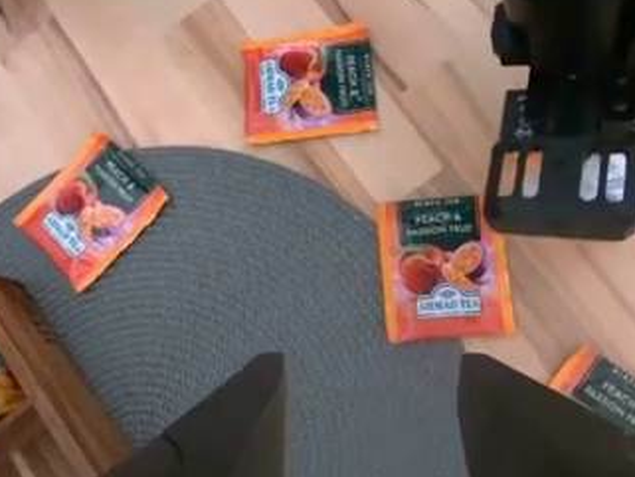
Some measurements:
How far away does point (x=157, y=48) sit from the point where this was shot? Round it. Answer in a sentence. Seen from the camera, point (x=157, y=48) lies at a depth of 16 in.
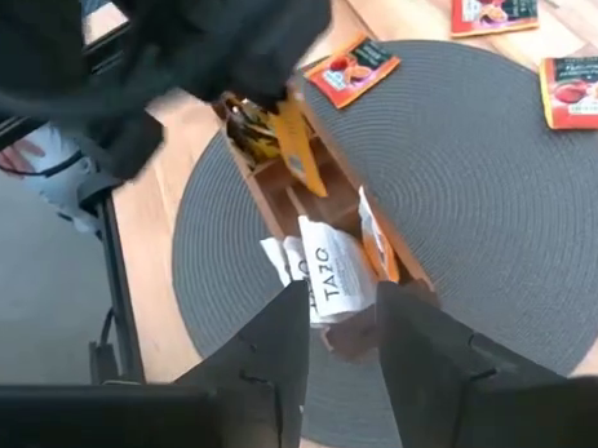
How far away does point (x=433, y=358) sit from the point where this was shot? Round it. Answer in a sentence. Seen from the camera, point (x=433, y=358) lies at a depth of 3 in.
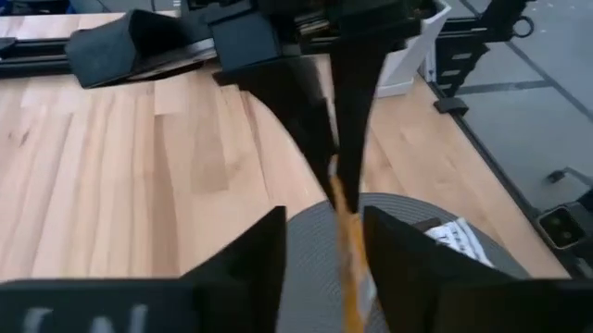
How far away does point (x=546, y=72) sit from the point where this was shot? Round it. Answer in a sentence. Seen from the camera, point (x=546, y=72) lies at a depth of 84 in.
